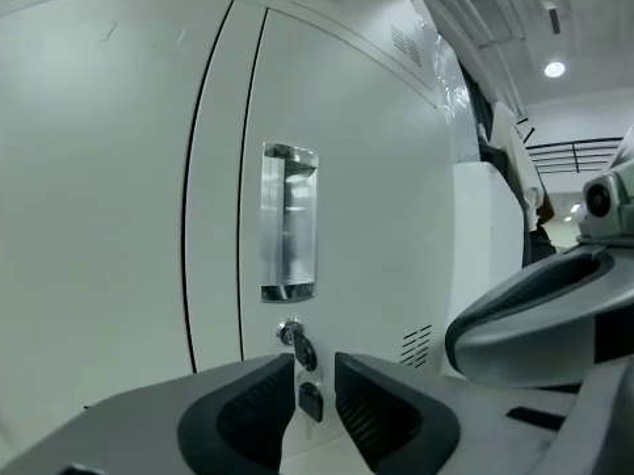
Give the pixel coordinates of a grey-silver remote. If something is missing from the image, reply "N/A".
N/A
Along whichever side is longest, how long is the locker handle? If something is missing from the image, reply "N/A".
11.1 centimetres.
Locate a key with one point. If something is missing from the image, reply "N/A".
(301, 349)
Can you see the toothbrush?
No.
